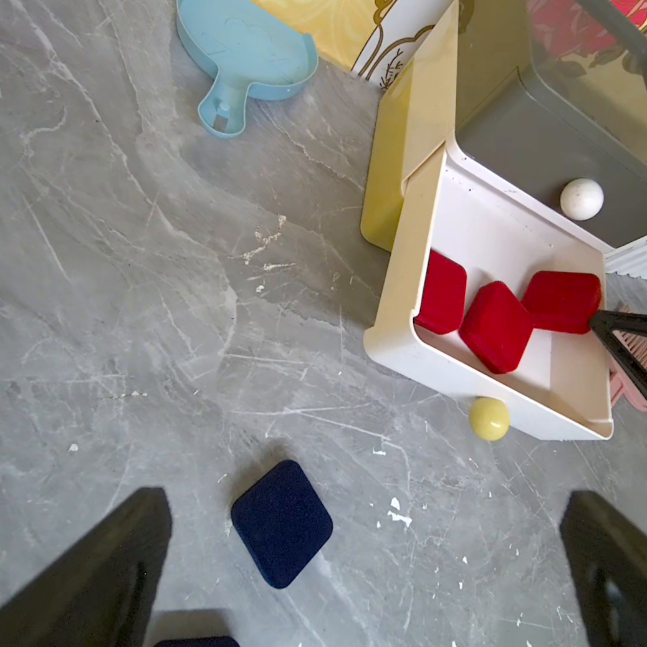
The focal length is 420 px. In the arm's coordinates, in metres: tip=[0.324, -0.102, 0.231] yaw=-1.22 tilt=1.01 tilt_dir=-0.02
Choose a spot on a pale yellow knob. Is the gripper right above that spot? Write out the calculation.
Pale yellow knob: pixel (490, 414)
Where the gripper would land: (185, 497)
Error right in the image ~ 0.176 m
Error up in the image ~ 0.048 m
Image right, in the arm's axes = (cos(yaw), sin(yaw)) = (cos(-1.22), sin(-1.22)) = (0.344, -0.939)
Image up, in the arm's axes = (-sin(yaw), cos(yaw)) = (0.939, 0.344)
Move = error right * image right + error up * image up = 0.176 * (0.344, -0.939) + 0.048 * (0.939, 0.344) = (0.106, -0.149) m
Target = tip + move = (0.324, -0.102) + (0.106, -0.149) = (0.430, -0.251) m
Distance to move = sqrt(0.106**2 + (-0.149)**2) = 0.183 m
Lined up (within 0.02 m)? 0.183 >= 0.02, so no
